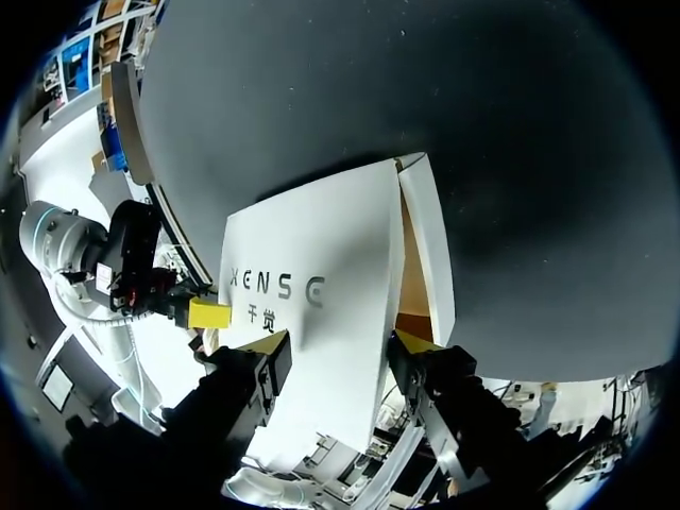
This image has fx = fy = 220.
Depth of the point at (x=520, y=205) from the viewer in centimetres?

9.5 cm.

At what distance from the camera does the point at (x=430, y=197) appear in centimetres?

10.9 cm.

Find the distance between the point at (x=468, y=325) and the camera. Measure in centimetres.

16.5 cm.

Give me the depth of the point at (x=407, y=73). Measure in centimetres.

9.0 cm.

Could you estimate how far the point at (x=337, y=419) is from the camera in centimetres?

10.1 cm.

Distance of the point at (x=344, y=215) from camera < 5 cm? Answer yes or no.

No.

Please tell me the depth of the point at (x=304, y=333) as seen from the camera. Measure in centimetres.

12.0 cm.

